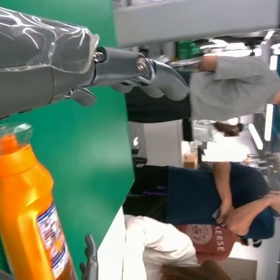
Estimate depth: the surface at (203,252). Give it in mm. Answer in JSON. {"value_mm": 1732}
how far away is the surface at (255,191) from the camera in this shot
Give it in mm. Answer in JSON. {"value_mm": 1274}
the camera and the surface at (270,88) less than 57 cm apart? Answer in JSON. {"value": false}
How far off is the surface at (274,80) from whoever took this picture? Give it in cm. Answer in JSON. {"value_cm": 104.4}
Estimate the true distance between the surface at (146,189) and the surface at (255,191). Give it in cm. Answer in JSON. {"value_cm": 53.9}
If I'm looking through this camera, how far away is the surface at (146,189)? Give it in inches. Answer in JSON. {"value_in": 52.9}
